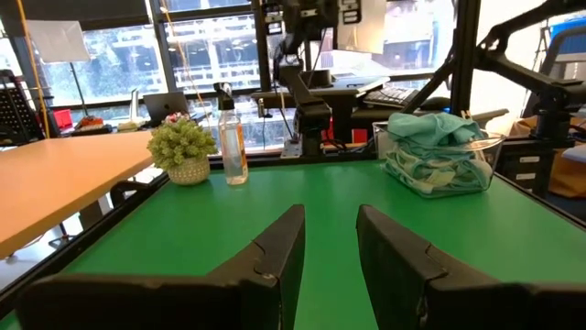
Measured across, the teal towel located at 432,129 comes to 5 centimetres.
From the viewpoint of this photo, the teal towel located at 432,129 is 50 centimetres away.
